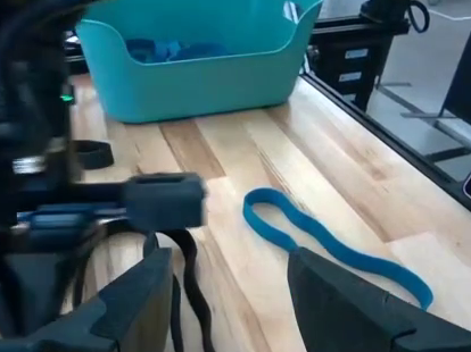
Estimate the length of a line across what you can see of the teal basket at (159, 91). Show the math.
Physical size ~ 24.1 cm
Edges: (87, 58), (303, 58)
Apparent size = 303 - 87 = 216 px
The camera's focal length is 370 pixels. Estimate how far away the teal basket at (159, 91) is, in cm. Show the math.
Distance from the camera = focal length * physical size / apparent size = 370 * 24.1 / 216 = 41.3 cm
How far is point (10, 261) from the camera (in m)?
0.162
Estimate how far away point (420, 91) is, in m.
2.429
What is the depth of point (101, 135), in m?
0.418
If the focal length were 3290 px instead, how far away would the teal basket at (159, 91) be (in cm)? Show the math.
Distance from the camera = focal length * physical size / apparent size = 3290 * 24.1 / 216 = 367.1 cm
